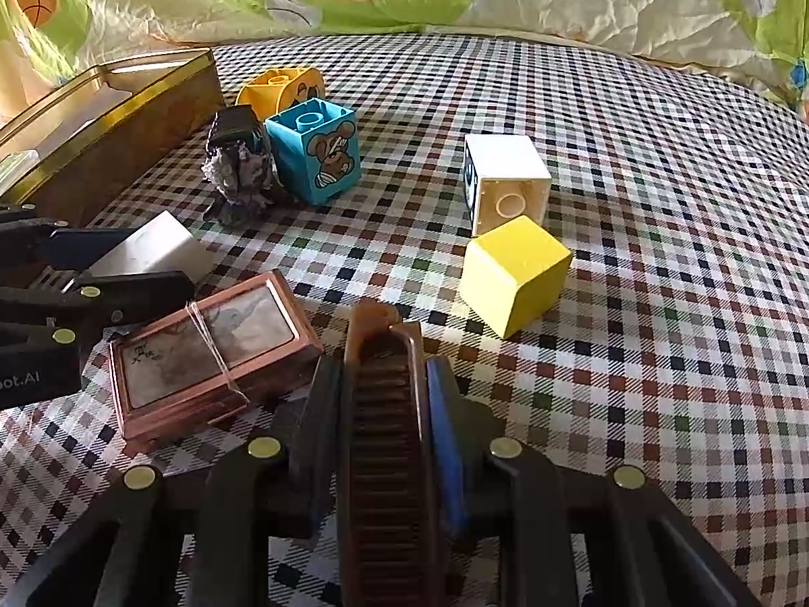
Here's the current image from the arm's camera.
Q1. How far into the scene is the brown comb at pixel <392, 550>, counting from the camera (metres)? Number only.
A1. 0.078

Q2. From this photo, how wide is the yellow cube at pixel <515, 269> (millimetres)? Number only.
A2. 38

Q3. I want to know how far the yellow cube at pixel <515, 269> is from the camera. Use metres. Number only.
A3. 0.125

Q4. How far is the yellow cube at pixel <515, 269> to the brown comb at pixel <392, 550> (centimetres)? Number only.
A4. 8.8

